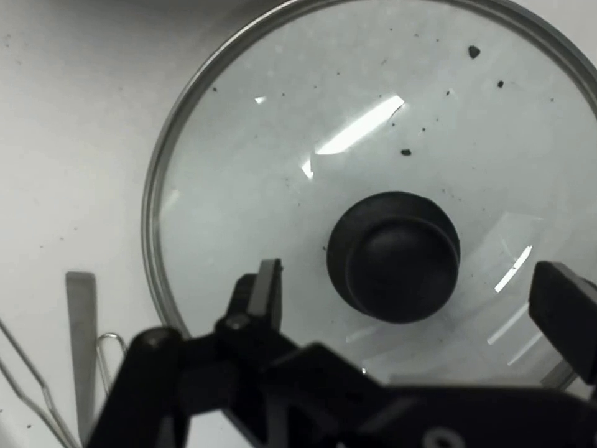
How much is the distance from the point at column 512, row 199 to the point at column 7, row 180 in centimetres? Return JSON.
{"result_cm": 26.5}
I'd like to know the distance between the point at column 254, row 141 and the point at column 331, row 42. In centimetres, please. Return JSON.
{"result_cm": 6.1}
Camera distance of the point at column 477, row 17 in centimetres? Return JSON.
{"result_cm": 21.5}
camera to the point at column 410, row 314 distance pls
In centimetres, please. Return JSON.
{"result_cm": 19.0}
